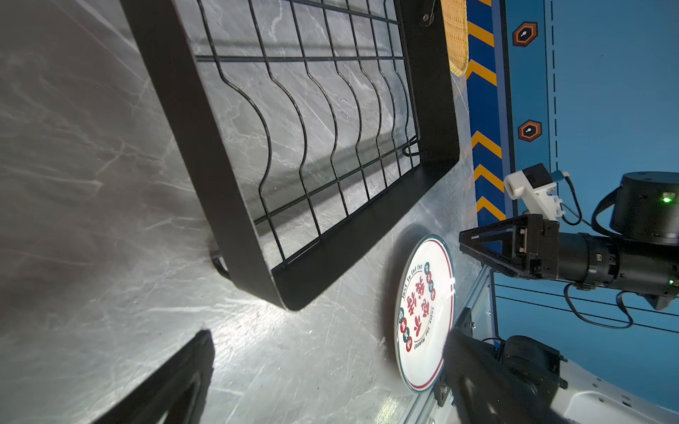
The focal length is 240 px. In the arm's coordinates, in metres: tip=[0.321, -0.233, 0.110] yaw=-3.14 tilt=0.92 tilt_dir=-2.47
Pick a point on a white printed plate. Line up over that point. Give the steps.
White printed plate: at (425, 302)
Where the gripper would land: (231, 293)
Error right in the picture: about 0.311 m
Error up in the picture: about -0.076 m
Picture right, in the arm's axes = (cos(yaw), sin(yaw)) = (cos(-3.14), sin(-3.14)) = (-1.000, -0.002)
Picture up, in the arm's axes = (-sin(yaw), cos(yaw)) = (0.002, -1.000)
Move = error right * picture right + error up * picture up = 0.311 * (-1.000, -0.002) + (-0.076) * (0.002, -1.000) = (-0.311, 0.075) m
Goal = tip + move = (0.321, -0.233) + (-0.311, 0.075) = (0.010, -0.158) m
Length of the move = sqrt((-0.311)^2 + 0.075^2) = 0.320 m
Lined up to begin with (within 0.02 m)? 0.320 >= 0.02, so no
